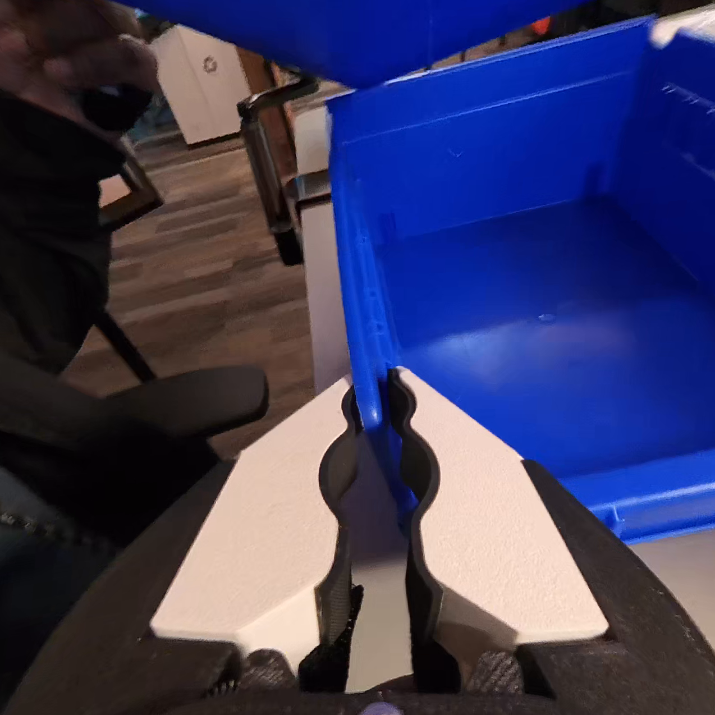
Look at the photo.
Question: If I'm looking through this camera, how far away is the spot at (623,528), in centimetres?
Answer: 13

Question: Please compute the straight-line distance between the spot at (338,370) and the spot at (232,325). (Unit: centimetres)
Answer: 175

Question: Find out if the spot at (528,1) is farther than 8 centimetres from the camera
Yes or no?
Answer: yes

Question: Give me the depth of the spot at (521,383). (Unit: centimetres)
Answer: 24

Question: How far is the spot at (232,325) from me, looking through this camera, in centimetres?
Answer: 195

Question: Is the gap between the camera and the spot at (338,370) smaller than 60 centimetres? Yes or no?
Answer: yes

